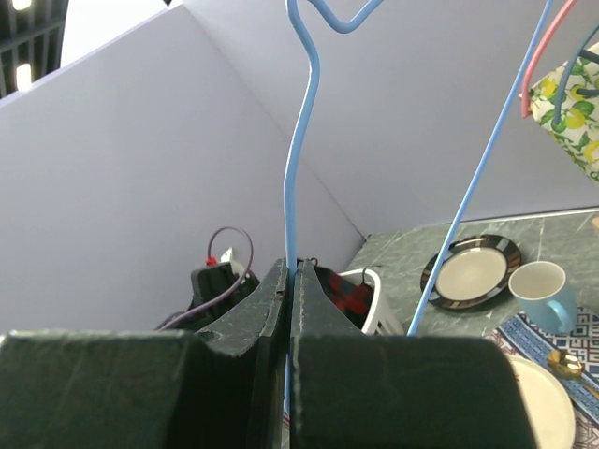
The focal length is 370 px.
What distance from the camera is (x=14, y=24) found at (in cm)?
292.0

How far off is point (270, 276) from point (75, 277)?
0.809 meters

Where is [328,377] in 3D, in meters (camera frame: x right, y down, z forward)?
(0.002, 0.013, 0.031)

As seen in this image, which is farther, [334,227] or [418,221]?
[334,227]

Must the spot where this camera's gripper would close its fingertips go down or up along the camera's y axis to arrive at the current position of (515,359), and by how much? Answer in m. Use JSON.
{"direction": "down", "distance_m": 0.210}

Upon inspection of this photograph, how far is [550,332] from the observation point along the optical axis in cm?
60.9

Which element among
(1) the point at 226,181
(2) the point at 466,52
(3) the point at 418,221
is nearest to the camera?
(2) the point at 466,52

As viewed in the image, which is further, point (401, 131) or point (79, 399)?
point (401, 131)

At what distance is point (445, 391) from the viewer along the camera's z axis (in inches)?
1.20

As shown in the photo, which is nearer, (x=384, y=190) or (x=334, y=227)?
(x=384, y=190)

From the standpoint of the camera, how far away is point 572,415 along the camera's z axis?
49.4cm

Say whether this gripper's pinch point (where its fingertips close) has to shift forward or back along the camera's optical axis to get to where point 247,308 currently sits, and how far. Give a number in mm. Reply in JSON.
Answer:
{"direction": "back", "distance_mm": 55}

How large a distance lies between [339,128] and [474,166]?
0.365 meters

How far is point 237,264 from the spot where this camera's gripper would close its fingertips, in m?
0.567

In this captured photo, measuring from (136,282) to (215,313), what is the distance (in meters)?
0.324

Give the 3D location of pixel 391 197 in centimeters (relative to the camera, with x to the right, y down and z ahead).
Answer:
(25.1, -7.4, 109.4)

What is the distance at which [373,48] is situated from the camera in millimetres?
802

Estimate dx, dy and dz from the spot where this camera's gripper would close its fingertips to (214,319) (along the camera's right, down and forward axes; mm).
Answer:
(-150, 144, 467)

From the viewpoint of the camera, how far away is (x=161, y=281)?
2.856ft

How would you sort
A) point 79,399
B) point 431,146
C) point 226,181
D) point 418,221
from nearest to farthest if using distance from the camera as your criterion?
1. point 79,399
2. point 431,146
3. point 226,181
4. point 418,221

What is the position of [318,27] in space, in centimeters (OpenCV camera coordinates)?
(2.6, -44.7, 83.6)

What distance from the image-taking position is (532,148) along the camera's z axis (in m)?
0.768

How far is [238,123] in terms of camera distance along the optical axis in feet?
3.427

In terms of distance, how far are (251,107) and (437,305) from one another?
0.741 meters

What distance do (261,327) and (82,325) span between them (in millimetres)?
847

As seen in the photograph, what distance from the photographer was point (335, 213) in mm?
1234

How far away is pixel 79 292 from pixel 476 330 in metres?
0.814
